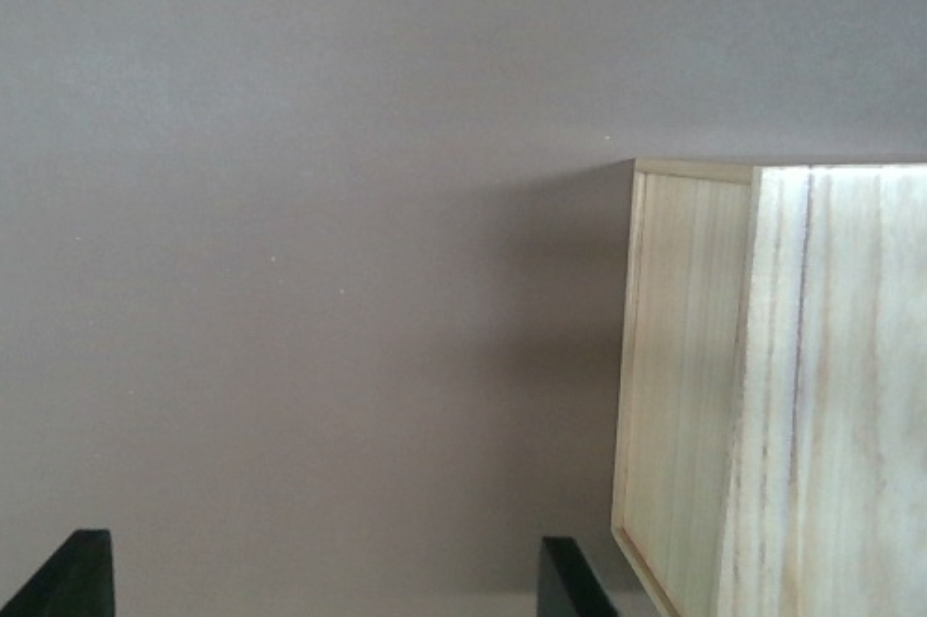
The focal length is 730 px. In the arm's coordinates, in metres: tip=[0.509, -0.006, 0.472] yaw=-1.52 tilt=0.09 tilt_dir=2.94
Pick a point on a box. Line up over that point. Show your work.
Box: pixel (815, 430)
Where the gripper would land: (372, 282)
Offset right in the picture ≈ 0.273 m
Offset up in the picture ≈ -0.065 m
Picture right, in the arm's axes = (cos(yaw), sin(yaw)) = (cos(-1.52), sin(-1.52)) = (0.051, -0.999)
Picture up, in the arm's axes = (-sin(yaw), cos(yaw)) = (0.999, 0.051)
Move = offset right * picture right + offset up * picture up = 0.273 * (0.051, -0.999) + (-0.065) * (0.999, 0.051) = (-0.051, -0.276) m
New position = tip + move = (0.509, -0.006) + (-0.051, -0.276) = (0.458, -0.282) m
Length of the move = sqrt((-0.051)^2 + (-0.276)^2) = 0.281 m
Lined up already (within 0.02 m)? 0.281 >= 0.02, so no
